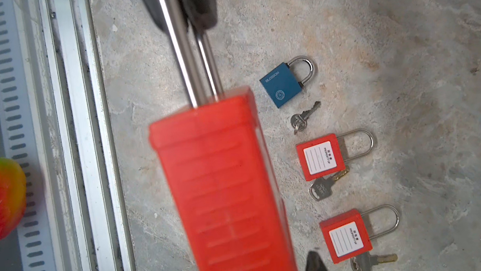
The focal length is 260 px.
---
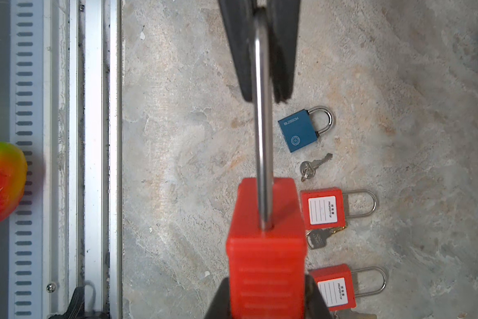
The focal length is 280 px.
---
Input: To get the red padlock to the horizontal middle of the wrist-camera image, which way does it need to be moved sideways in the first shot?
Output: Left
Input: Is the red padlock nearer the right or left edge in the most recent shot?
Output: Right
